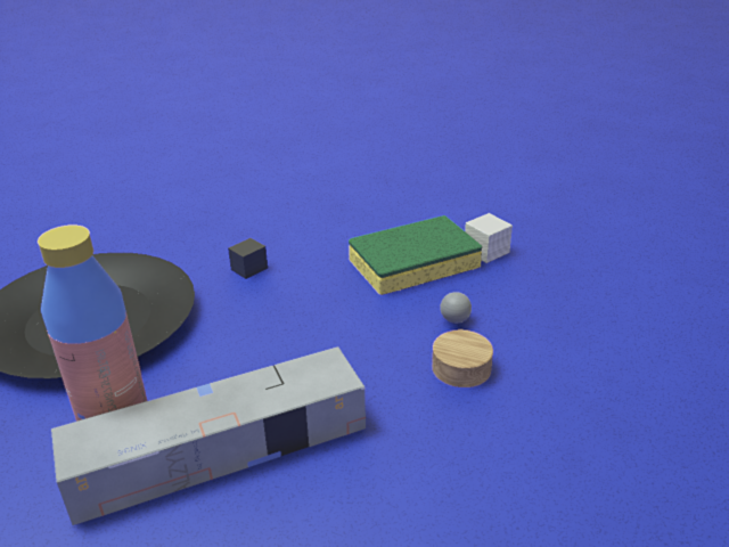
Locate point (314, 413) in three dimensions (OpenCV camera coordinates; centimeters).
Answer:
(-3.4, 9.5, 48.4)

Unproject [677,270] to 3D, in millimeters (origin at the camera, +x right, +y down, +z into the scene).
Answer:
(301, -3, 683)

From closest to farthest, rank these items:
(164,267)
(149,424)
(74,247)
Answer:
(74,247) < (149,424) < (164,267)

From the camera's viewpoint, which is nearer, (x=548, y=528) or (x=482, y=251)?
(x=548, y=528)

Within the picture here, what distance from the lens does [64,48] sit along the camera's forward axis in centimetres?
139.0

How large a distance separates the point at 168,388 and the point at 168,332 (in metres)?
0.054

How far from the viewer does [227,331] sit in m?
0.614

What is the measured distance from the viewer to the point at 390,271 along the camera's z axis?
2.114 feet

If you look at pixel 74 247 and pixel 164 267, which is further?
pixel 164 267

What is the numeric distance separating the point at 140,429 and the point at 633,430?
0.341 meters

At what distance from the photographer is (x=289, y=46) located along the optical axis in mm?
1378

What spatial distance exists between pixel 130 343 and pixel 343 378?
14.7 cm

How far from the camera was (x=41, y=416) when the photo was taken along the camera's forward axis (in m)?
0.529

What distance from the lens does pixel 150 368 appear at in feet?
1.881

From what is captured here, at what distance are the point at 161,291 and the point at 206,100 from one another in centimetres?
55.2

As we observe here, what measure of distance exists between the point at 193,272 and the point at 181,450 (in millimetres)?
272

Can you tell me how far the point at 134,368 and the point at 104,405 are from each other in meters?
0.031

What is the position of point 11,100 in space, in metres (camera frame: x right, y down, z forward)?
(-0.562, -0.275, 1.132)

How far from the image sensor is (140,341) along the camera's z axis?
0.585 metres

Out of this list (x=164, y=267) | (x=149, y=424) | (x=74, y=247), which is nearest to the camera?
(x=74, y=247)

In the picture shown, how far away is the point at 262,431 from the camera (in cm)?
47.2

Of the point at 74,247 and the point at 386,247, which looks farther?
the point at 386,247

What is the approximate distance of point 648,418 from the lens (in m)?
0.517
